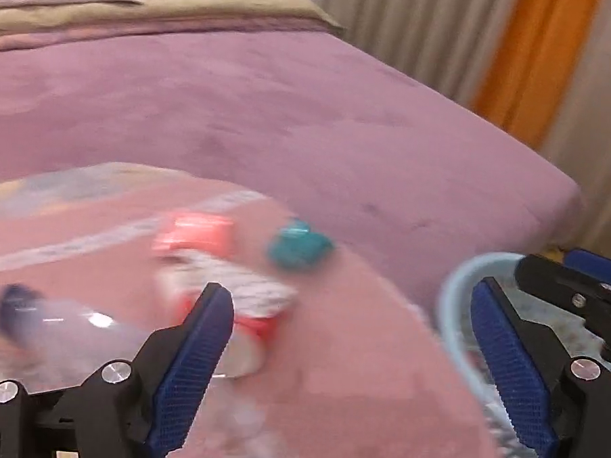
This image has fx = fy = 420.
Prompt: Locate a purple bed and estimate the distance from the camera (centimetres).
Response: x=218, y=113, 95.3 cm

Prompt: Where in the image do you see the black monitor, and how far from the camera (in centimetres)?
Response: I can't answer that: there isn't a black monitor in the photo.

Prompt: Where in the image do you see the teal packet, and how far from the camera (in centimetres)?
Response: x=296, y=249, 34.6 cm

